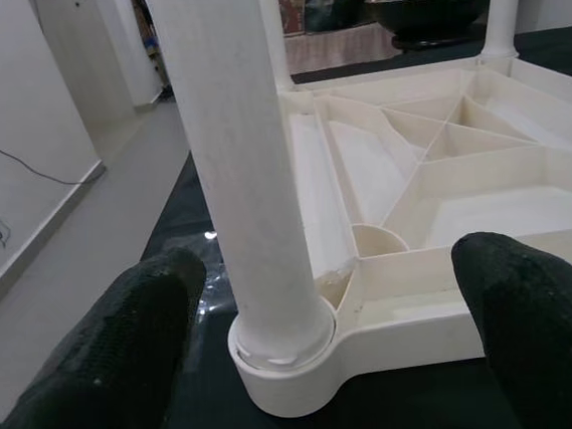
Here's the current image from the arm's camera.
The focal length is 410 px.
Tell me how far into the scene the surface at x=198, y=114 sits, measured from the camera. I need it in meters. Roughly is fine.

about 0.13 m

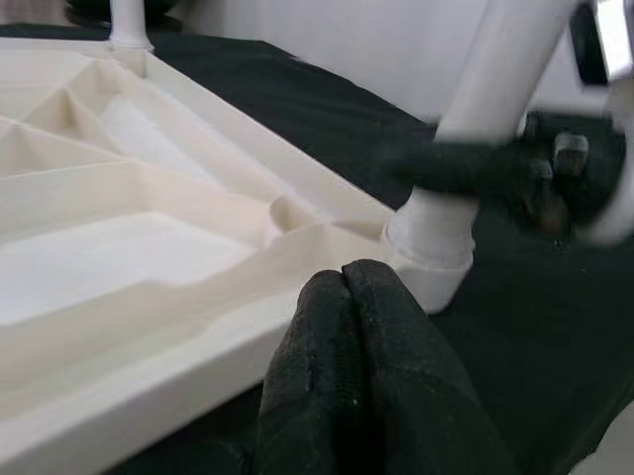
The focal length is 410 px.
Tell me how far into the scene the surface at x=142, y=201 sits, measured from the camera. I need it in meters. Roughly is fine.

about 0.25 m

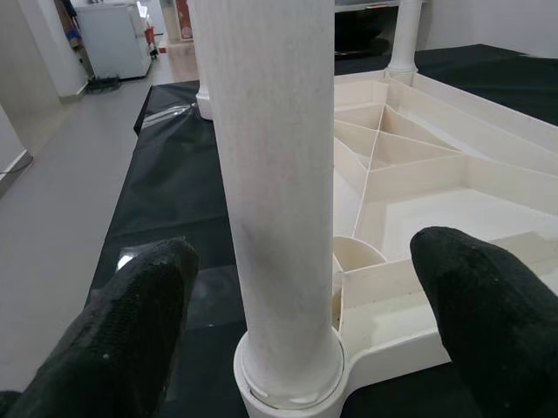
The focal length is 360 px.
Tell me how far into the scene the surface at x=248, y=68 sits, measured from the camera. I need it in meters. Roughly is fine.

about 0.10 m

